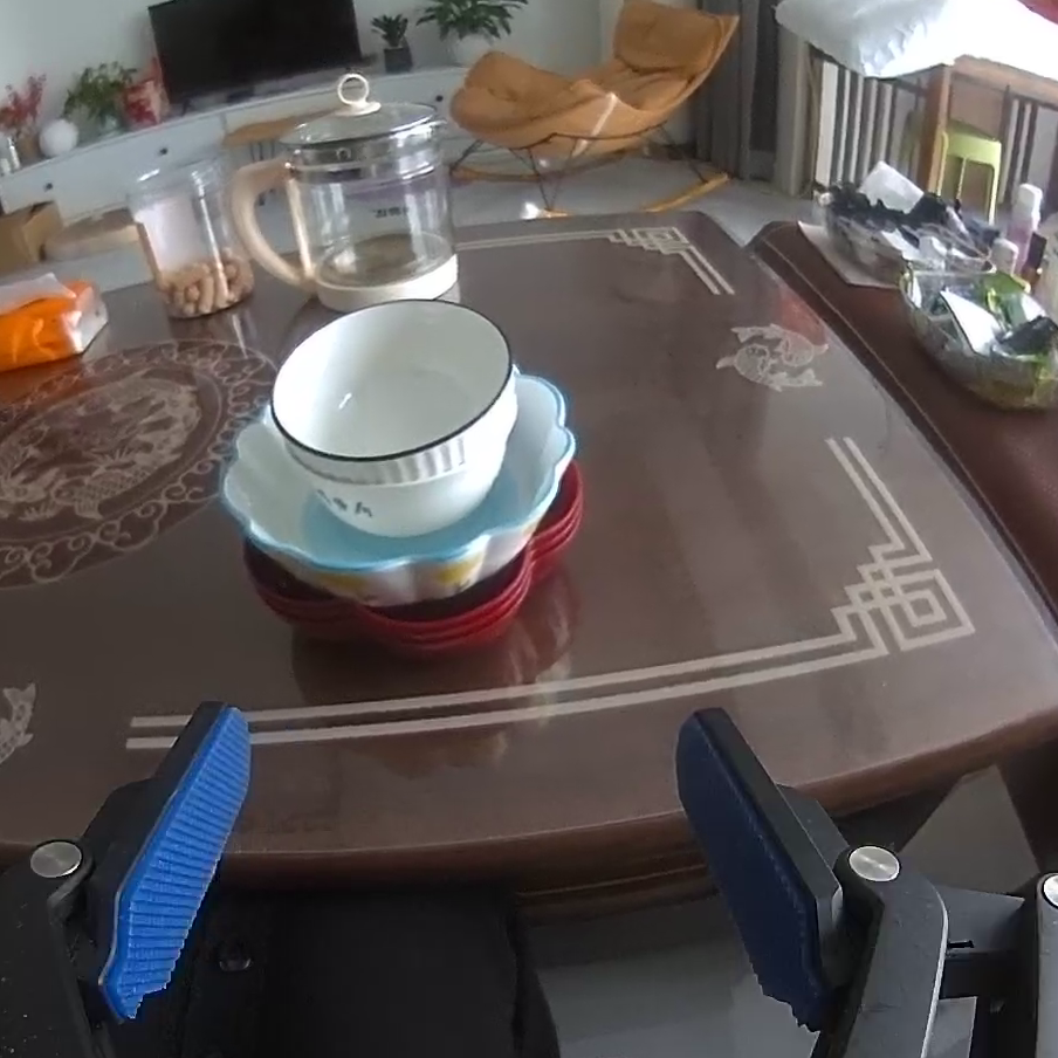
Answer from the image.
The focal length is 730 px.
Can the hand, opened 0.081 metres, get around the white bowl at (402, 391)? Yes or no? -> no
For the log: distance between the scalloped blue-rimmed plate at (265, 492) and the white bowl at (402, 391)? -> approximately 0.085 metres
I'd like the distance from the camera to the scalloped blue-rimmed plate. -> approximately 0.349 metres
